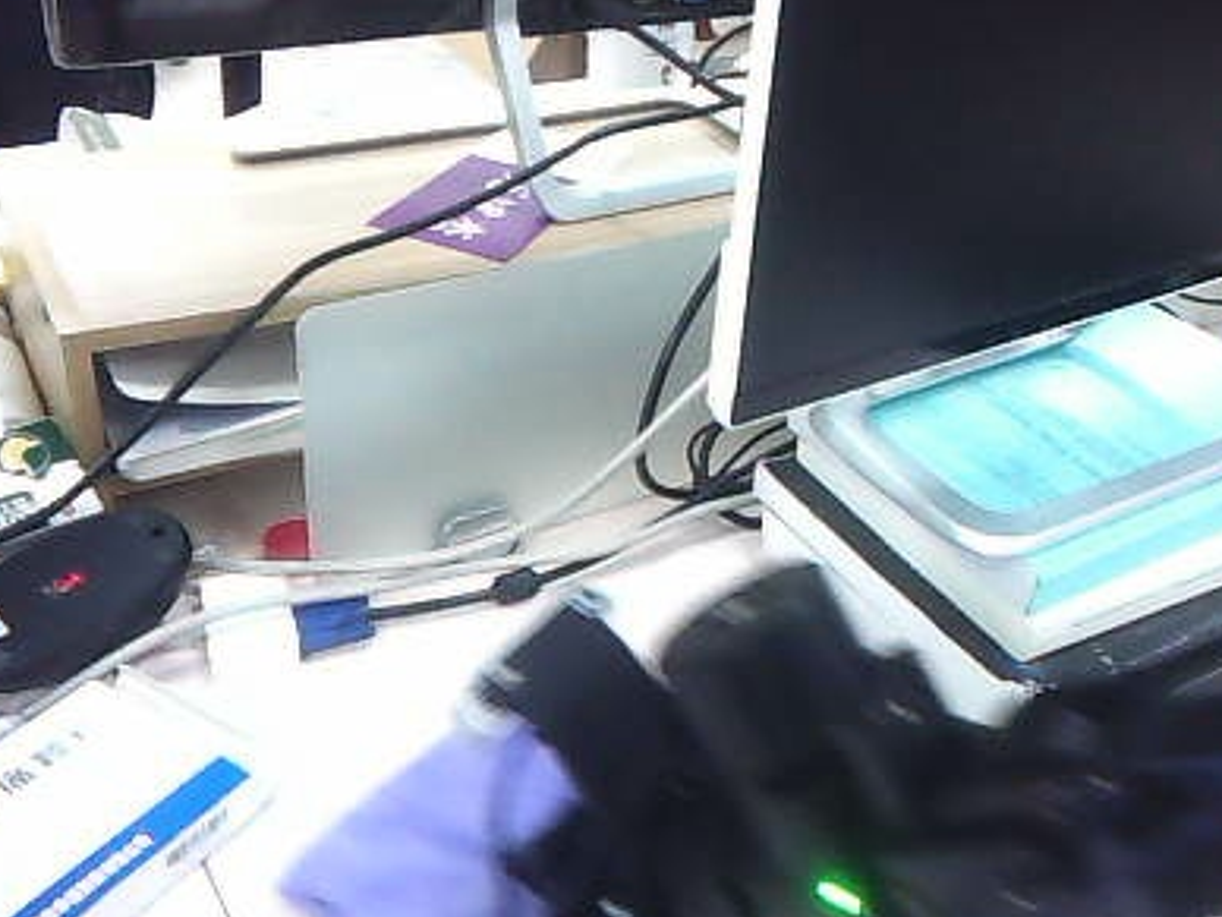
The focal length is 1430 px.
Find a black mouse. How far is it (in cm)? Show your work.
Location: (61, 594)
Opposite edges: (34, 538), (100, 660)
Apparent span = √((100 - 34)² + (660 - 538)²) = 139 px
Physical span ≈ 6.6 cm
Distance from the camera = focal length × physical span / apparent span = 1430 × 6.6 / 139 = 67.9 cm
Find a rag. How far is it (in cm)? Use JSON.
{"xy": [407, 877], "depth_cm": 57.7}
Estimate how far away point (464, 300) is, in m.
0.679
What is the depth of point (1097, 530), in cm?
66.7
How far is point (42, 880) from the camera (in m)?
0.542
